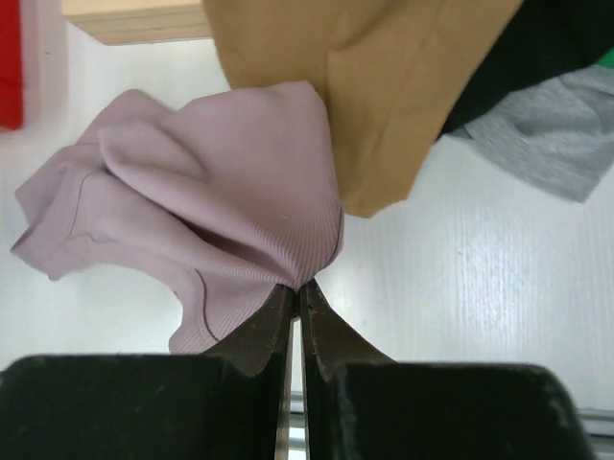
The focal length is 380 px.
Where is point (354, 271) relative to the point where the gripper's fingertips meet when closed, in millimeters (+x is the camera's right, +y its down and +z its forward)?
(42, 11, 157)

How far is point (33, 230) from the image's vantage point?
35.0cm

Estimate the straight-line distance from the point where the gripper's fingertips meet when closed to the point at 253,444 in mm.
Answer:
94

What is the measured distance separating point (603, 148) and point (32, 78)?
514mm

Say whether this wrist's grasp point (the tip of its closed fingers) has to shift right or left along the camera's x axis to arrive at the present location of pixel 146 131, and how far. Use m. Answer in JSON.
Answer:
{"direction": "left", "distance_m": 0.110}

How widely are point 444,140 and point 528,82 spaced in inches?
2.58

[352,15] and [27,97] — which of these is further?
[27,97]

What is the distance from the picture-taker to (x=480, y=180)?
0.935 feet

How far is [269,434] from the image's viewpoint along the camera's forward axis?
0.190 ft

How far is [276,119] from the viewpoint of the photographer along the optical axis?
23.2cm

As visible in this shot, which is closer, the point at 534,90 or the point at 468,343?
the point at 534,90

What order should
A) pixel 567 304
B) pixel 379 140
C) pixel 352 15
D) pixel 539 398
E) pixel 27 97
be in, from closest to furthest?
pixel 539 398 → pixel 352 15 → pixel 379 140 → pixel 567 304 → pixel 27 97

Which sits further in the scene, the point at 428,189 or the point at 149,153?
the point at 428,189

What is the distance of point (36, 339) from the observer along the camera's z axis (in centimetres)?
37.7

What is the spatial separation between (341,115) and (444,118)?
69 millimetres

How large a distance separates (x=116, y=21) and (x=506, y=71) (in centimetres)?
31.1

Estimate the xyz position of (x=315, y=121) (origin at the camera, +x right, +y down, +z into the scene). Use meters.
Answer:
(0.005, -0.067, 0.224)

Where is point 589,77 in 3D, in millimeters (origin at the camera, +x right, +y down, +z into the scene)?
(193, -107, 254)

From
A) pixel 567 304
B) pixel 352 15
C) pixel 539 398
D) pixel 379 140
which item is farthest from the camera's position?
pixel 567 304

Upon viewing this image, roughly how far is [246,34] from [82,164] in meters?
0.169

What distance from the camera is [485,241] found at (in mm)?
284

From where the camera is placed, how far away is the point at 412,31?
0.205 metres

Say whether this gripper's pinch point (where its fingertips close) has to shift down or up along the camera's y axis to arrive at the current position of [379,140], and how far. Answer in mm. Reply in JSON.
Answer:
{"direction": "up", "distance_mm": 82}

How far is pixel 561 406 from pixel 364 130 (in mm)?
238

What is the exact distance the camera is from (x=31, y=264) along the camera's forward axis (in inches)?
14.16

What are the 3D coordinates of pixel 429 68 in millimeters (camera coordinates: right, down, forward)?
(70, -94, 213)

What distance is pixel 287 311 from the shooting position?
10.7cm
